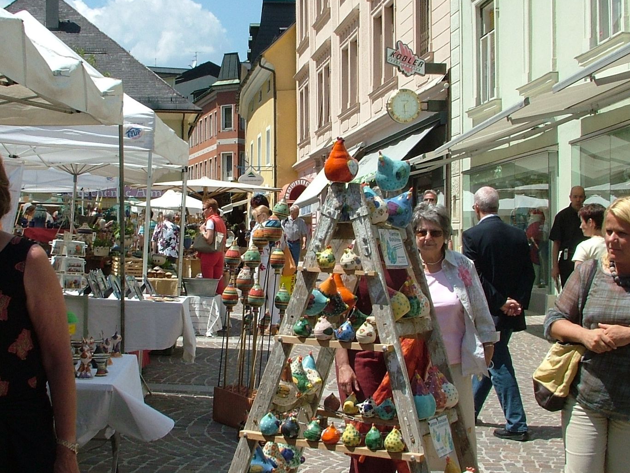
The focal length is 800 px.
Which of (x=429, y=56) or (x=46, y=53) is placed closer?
(x=46, y=53)

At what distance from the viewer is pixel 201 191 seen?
114 feet

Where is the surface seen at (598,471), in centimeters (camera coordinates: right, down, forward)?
(116, 96, 331)

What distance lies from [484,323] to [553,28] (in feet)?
29.3

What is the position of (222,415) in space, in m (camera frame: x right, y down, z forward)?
(-0.75, 1.45, 6.45)

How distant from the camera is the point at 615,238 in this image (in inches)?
128

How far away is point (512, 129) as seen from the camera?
1036 cm

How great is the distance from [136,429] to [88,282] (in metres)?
2.95

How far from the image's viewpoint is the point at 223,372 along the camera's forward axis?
22.6 feet

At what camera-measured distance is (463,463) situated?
3127 mm

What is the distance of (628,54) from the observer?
6.27 meters

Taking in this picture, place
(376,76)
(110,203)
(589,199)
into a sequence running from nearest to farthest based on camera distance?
(589,199) < (376,76) < (110,203)

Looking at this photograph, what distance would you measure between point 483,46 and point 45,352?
13.6 meters

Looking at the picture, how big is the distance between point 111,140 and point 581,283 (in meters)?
5.79

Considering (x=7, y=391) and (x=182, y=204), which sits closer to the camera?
(x=7, y=391)

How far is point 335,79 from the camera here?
24.5 meters

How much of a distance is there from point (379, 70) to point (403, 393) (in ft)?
60.2

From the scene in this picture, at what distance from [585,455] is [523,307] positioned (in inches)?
120

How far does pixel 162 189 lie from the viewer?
20561 mm

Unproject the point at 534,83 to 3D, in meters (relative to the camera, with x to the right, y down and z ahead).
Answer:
(3.33, -2.32, 12.52)

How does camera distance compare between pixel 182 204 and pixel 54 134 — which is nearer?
pixel 54 134

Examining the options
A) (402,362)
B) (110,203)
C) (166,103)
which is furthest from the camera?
(166,103)

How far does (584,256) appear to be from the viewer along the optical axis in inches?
263
